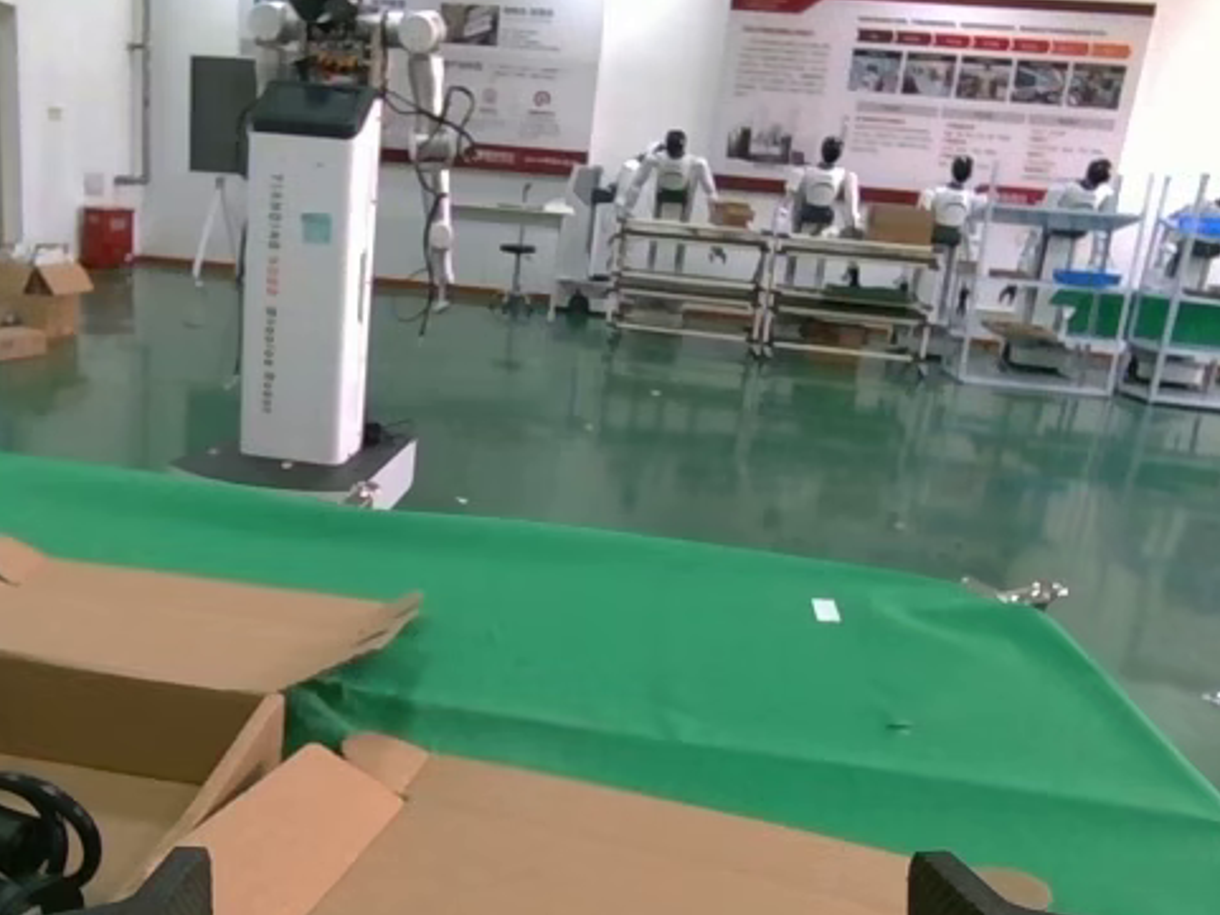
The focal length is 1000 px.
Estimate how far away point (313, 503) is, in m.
0.81
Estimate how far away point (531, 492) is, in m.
3.45
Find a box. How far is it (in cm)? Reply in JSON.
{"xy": [894, 221], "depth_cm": 622.6}
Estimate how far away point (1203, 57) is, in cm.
606.0
